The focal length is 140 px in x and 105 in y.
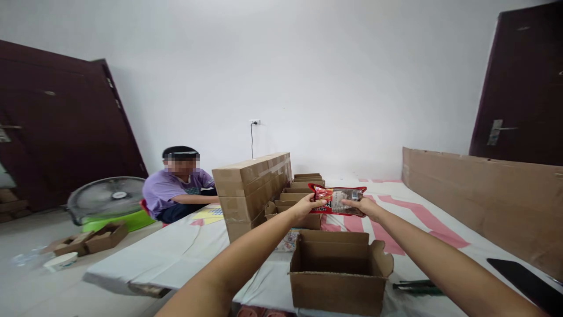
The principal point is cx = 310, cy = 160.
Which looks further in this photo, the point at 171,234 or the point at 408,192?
the point at 408,192

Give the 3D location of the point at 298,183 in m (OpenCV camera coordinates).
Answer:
(-0.079, 0.196, 0.899)

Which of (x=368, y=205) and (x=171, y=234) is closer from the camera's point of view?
(x=368, y=205)

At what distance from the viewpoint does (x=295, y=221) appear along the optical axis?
15.24 inches

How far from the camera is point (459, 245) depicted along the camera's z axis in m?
0.540

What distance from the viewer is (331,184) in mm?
1290

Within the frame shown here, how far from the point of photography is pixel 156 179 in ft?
3.241

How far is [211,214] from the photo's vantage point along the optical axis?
2.872 feet

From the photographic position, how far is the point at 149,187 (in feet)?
3.233

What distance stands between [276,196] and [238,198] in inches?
12.32

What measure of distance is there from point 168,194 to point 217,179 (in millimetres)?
822

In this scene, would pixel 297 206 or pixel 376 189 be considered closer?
pixel 297 206

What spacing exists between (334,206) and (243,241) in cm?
26.1

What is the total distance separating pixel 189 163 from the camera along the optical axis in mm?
1158

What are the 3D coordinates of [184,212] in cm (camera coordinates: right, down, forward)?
(-83.5, 44.9, 90.4)

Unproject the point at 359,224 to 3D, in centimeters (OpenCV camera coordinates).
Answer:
(23.9, 41.5, 67.8)

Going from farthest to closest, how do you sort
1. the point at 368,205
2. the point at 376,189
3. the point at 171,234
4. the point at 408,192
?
the point at 376,189 → the point at 408,192 → the point at 171,234 → the point at 368,205

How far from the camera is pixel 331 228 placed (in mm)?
653

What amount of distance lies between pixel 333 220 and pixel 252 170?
0.532m

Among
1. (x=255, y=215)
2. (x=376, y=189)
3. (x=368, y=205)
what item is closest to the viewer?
(x=368, y=205)

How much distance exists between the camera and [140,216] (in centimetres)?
159.7

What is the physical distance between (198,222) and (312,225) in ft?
2.361

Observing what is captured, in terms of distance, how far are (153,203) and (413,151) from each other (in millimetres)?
2110
